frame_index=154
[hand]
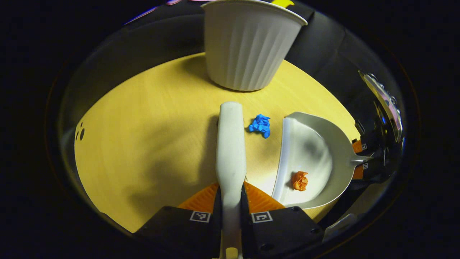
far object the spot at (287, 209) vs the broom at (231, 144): broom at (231, 144)
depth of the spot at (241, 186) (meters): 0.115
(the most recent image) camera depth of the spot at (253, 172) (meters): 0.183
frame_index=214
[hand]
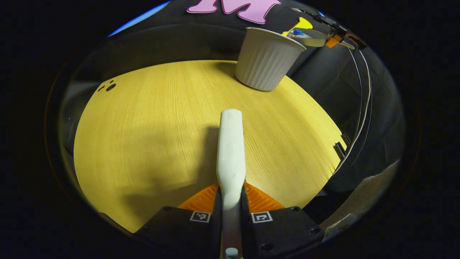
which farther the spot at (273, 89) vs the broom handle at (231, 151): spot at (273, 89)
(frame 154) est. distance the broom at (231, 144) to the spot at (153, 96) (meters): 0.290
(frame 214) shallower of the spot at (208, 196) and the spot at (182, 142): spot at (208, 196)
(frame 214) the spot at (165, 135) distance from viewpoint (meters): 0.195
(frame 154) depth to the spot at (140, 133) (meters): 0.208
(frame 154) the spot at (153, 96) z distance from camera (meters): 0.264
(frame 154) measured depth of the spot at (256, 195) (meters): 0.104
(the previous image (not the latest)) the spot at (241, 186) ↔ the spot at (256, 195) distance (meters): 0.021
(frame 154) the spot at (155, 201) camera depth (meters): 0.142
